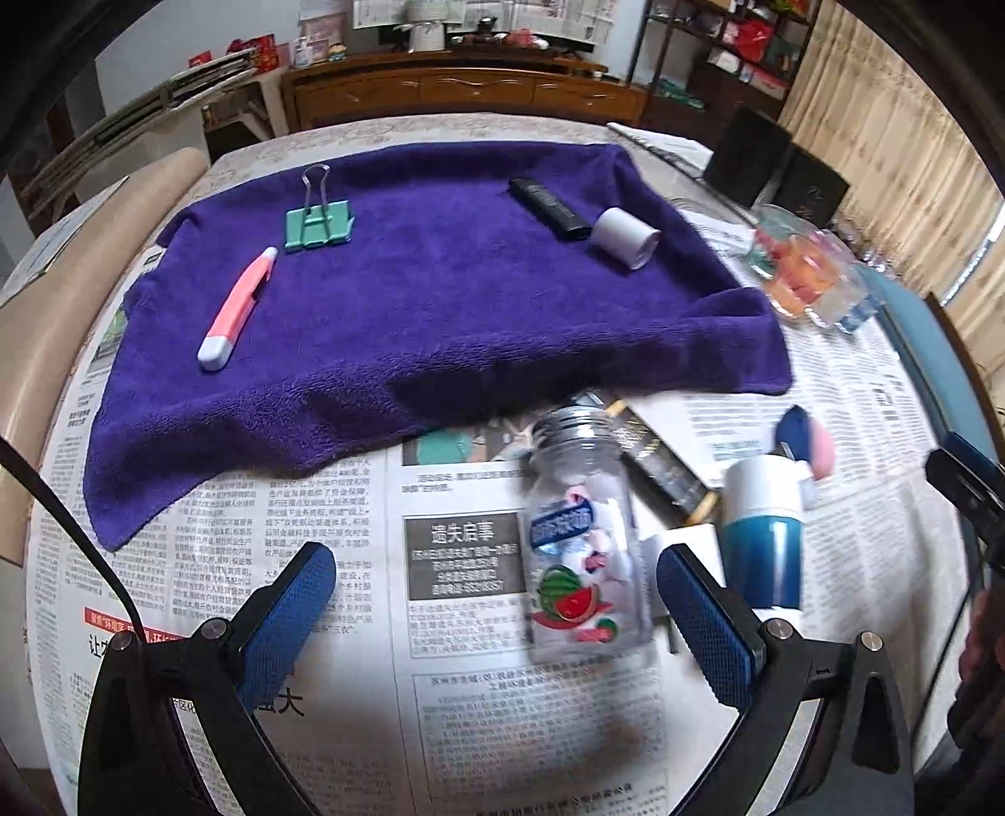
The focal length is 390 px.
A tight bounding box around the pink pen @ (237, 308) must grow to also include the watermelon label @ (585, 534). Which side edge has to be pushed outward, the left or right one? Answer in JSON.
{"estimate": "right"}
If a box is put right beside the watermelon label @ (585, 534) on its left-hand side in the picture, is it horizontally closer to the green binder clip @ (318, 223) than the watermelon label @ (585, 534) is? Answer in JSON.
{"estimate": "yes"}
